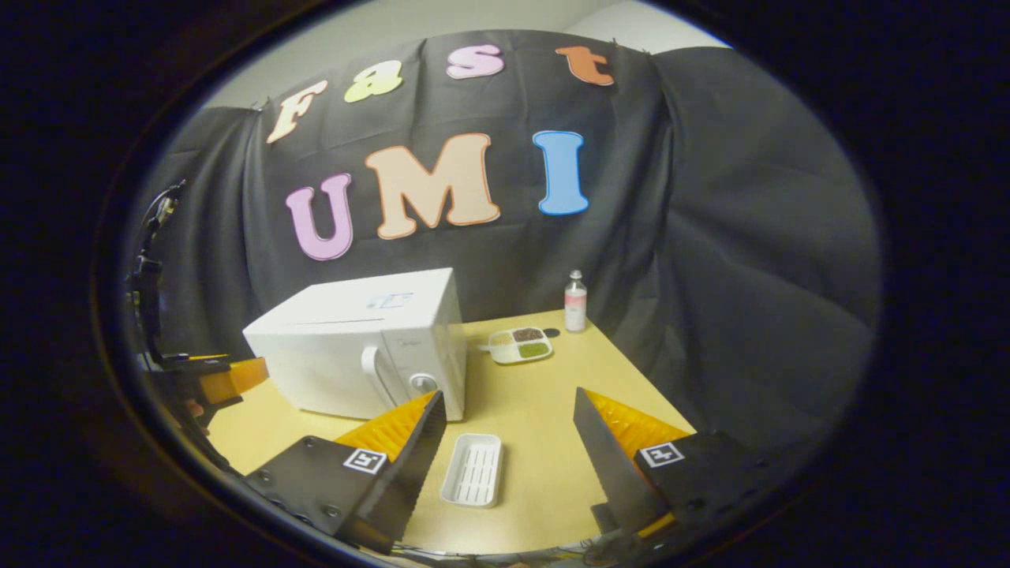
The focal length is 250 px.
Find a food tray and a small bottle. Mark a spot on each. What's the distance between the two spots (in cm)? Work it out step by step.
Food tray: at (520, 345), depth ≈ 64.8 cm
Small bottle: at (575, 302), depth ≈ 66.6 cm
Offset in the image plane ≈ 19.7 cm
Depth offset = 66.6 - 64.8 = 1.8 cm
Straight-line distance = sqrt(offset in the image plane^2 + depth offset^2) = sqrt(19.7^2 + 1.8^2) = 19.8 cm
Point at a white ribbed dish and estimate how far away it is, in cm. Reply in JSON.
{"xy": [473, 470], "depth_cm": 29.8}
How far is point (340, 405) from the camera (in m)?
0.387
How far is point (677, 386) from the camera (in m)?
0.731
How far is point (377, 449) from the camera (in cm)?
7.1
